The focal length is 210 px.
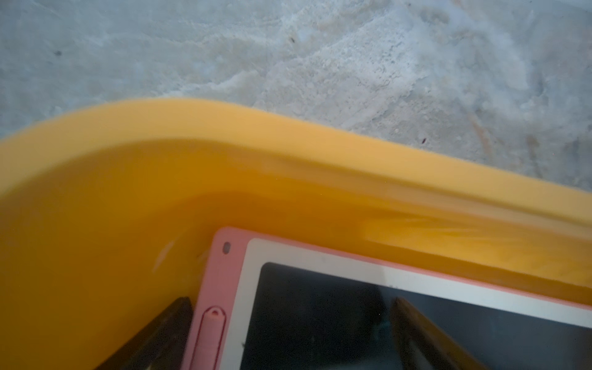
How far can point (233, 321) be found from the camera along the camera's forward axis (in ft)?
0.281

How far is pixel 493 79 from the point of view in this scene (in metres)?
0.146

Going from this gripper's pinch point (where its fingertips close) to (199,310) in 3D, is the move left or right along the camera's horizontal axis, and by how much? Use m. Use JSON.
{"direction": "left", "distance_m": 0.038}

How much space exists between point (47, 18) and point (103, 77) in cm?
3.8

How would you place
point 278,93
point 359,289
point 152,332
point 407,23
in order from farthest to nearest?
point 407,23, point 278,93, point 359,289, point 152,332

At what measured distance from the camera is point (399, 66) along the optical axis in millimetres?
134

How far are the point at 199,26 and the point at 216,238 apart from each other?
4.30 inches

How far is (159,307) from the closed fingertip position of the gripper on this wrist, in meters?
0.062

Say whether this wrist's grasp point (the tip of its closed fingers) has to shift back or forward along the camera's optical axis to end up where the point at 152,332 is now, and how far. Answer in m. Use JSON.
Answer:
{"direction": "back", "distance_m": 0.025}

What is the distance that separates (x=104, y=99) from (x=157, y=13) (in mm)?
52

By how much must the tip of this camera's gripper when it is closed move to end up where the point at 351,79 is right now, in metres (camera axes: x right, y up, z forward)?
(0.037, 0.113, 0.031)

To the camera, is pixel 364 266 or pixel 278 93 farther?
pixel 278 93

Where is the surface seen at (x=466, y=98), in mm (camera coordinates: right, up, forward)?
(118, 57, 140)

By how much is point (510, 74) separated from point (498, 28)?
3.4 cm

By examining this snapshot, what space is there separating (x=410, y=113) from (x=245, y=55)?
0.346ft

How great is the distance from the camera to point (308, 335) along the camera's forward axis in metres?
0.090

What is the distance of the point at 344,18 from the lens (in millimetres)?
130

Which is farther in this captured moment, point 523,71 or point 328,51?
point 523,71

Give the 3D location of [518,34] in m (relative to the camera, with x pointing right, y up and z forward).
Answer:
(0.169, 0.108, 0.154)

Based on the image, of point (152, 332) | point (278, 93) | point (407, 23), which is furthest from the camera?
point (407, 23)

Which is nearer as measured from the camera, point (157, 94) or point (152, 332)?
point (152, 332)

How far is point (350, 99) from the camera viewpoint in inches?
4.93

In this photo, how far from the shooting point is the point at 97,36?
0.105 metres

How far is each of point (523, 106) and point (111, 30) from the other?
26.3cm

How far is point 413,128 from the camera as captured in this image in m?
0.131

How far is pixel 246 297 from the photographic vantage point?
8.8 centimetres

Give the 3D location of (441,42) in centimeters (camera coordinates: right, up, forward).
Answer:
(10.2, 9.4, 14.1)
